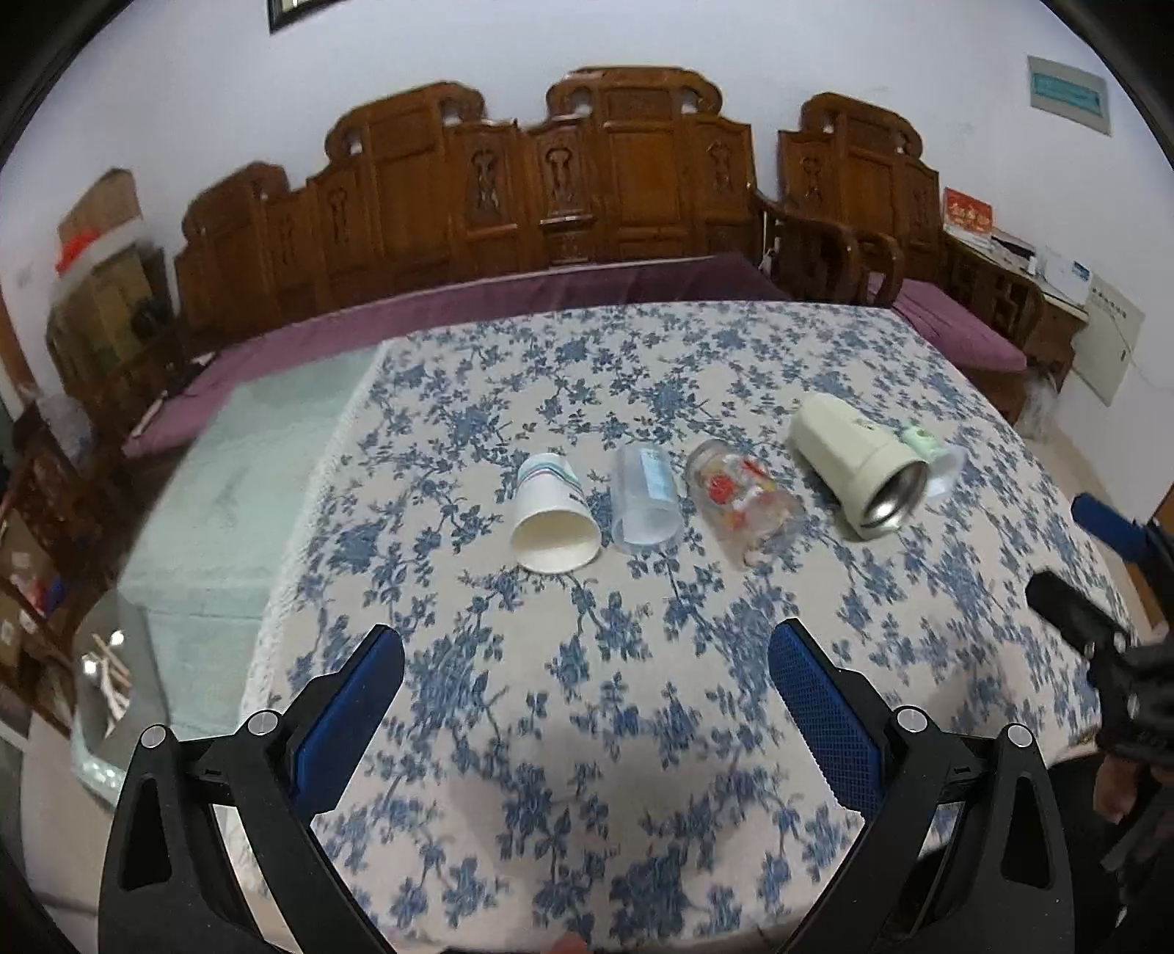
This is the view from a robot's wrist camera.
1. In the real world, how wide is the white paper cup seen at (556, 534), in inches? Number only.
2.4
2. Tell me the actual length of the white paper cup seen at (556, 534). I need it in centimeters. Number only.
9.9
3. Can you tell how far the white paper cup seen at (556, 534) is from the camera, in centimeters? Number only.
34.7
